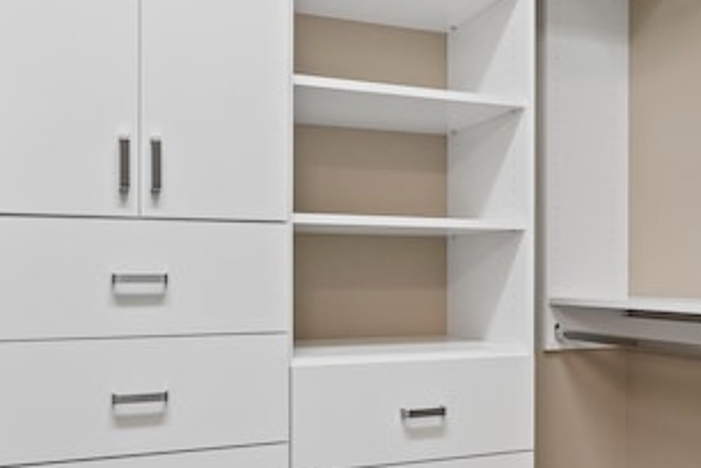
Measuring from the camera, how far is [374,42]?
2.19m

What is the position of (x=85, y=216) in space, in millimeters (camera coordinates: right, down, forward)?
(-525, -31, 1502)

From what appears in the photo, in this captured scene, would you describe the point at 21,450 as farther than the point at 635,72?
No

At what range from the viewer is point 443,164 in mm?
2251

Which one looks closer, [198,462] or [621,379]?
[198,462]

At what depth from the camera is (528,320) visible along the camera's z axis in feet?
6.02

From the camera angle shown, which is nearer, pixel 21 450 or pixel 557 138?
pixel 21 450

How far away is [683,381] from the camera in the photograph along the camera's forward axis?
7.01 ft

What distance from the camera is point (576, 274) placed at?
2.33 m

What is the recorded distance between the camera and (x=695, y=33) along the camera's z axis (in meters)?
2.13

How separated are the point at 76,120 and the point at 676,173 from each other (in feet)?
5.52

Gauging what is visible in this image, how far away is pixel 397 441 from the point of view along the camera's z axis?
1676 mm

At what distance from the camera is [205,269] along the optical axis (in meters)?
1.57

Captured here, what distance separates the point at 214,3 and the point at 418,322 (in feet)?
3.55

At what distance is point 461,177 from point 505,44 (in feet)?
1.33

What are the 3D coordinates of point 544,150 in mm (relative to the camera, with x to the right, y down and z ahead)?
(618, -262, 2321)

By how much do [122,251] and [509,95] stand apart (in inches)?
40.3

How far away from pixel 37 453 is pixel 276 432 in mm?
470

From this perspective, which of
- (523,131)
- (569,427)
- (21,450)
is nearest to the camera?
(21,450)

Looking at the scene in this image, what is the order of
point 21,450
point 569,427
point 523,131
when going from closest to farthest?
point 21,450, point 523,131, point 569,427

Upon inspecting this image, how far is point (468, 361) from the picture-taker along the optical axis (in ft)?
5.74

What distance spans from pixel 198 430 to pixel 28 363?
0.36 metres

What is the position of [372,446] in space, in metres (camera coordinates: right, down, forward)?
(0.05, 0.49, 1.66)
